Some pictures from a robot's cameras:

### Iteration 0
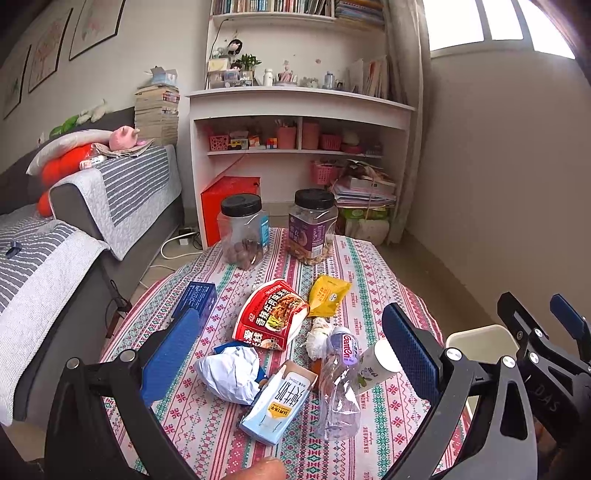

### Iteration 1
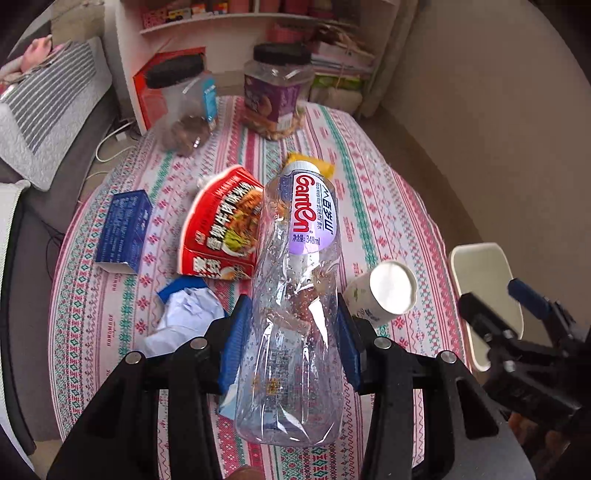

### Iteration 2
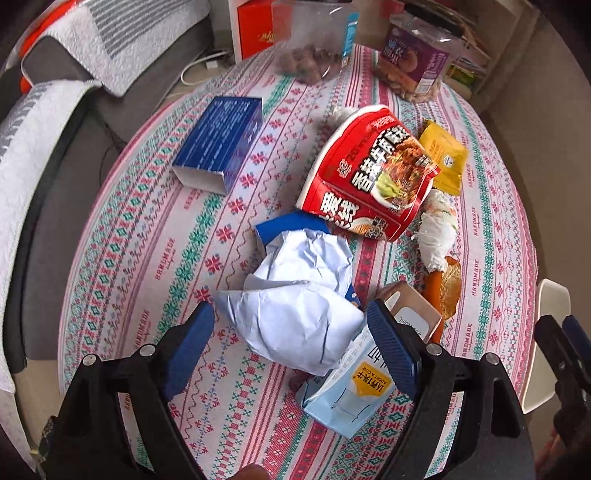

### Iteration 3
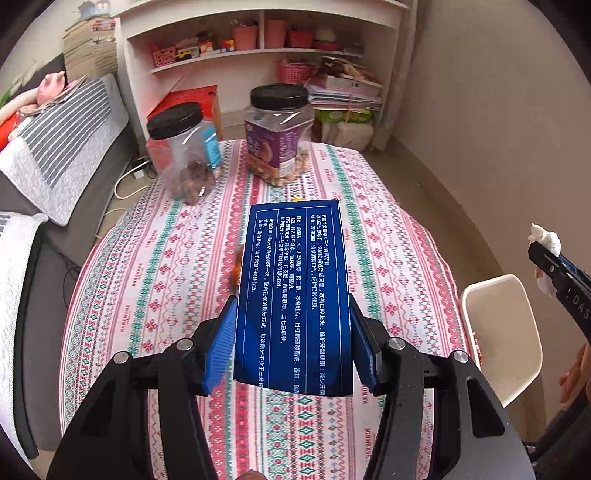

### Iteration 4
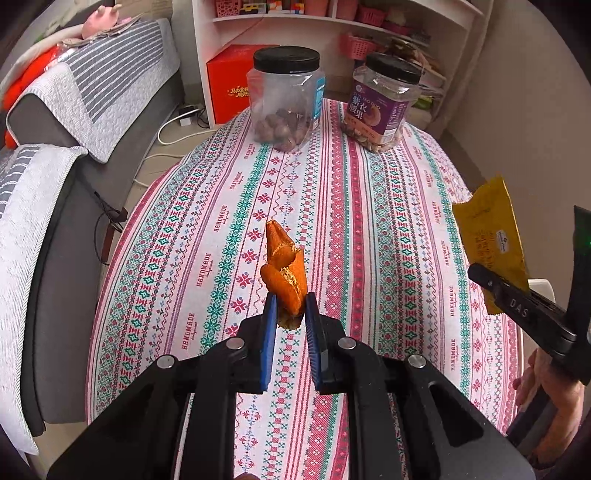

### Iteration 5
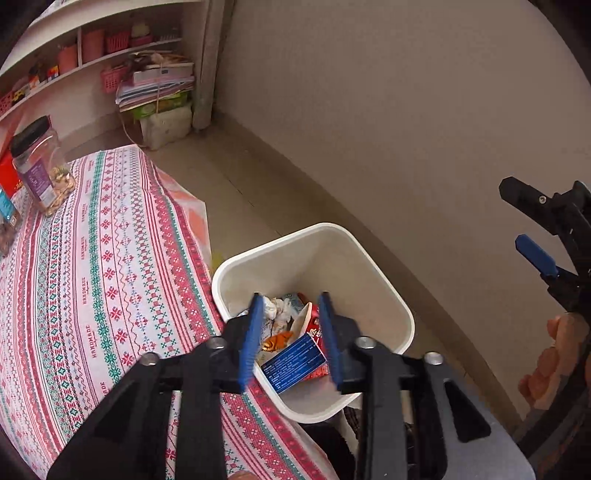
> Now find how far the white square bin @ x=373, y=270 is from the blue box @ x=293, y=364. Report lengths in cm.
19.0
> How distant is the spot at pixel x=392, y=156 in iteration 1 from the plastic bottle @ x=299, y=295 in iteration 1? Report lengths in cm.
92.7
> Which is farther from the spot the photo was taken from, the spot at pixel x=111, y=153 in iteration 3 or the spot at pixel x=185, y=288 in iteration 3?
spot at pixel x=111, y=153 in iteration 3
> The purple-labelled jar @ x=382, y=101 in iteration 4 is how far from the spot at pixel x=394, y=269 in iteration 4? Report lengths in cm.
25.0
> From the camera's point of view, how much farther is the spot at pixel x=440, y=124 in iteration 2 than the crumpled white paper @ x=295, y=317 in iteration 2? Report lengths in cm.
15.6
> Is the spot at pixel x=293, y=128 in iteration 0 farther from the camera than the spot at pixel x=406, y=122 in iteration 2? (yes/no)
Yes.
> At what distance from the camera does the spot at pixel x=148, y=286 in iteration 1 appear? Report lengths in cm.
23.4
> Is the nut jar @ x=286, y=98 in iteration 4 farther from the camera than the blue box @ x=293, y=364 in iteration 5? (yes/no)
No.
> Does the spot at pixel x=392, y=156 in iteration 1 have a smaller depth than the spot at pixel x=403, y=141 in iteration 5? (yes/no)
No.
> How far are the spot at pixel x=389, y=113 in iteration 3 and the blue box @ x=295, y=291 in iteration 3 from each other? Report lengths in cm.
99.1
